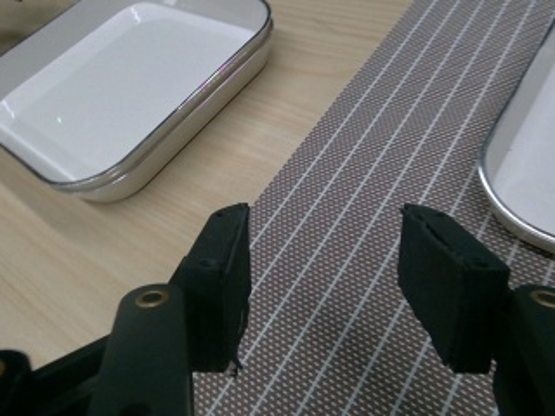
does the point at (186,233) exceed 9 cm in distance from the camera yep
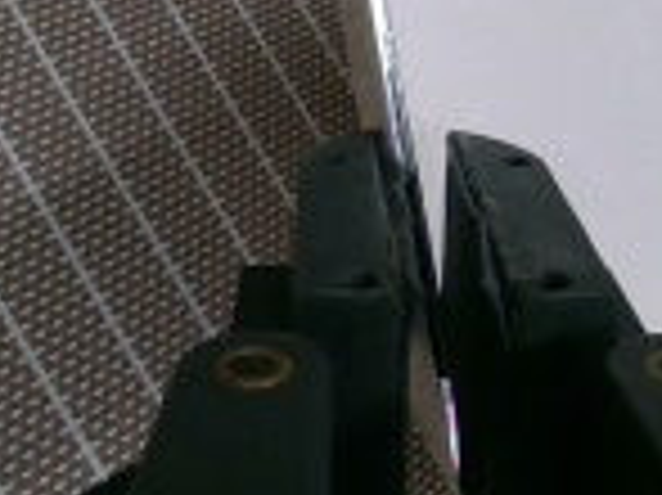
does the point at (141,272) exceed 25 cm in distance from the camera nope
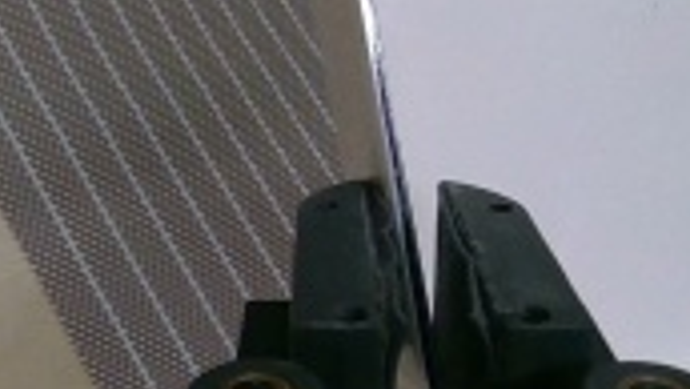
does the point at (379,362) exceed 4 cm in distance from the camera yep
